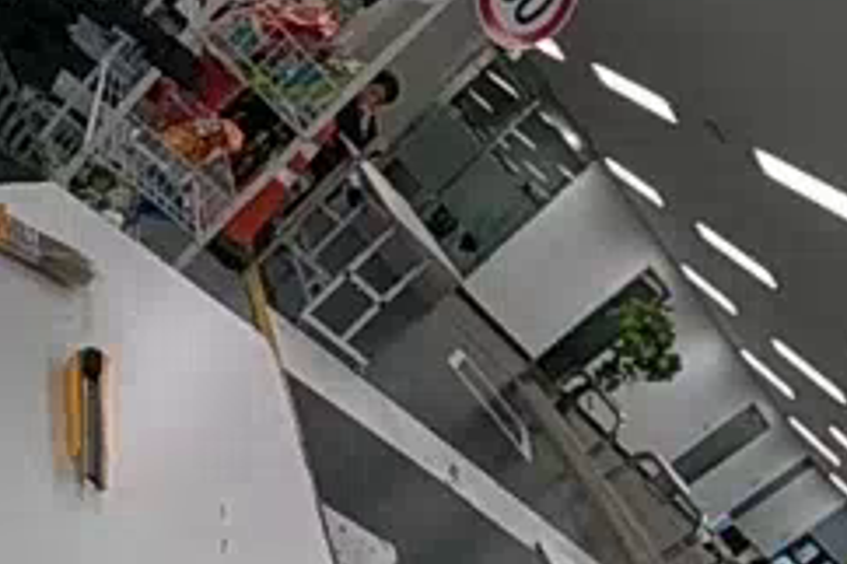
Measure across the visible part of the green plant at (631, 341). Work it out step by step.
True size ~ 68.7 cm
Edge pixels: (624, 304), (639, 380)
Size in the image = sqrt((639 - 624)**2 + (380 - 304)**2) = 77 px
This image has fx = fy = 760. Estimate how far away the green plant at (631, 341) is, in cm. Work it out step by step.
Depth = focal length * true size / size in the image = 760 * 68.7 / 77 = 678.1 cm
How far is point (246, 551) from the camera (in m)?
0.60
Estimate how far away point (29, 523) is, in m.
0.45
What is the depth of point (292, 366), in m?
3.29
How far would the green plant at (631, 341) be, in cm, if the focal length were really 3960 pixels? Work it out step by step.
Depth = focal length * true size / size in the image = 3960 * 68.7 / 77 = 3533.1 cm
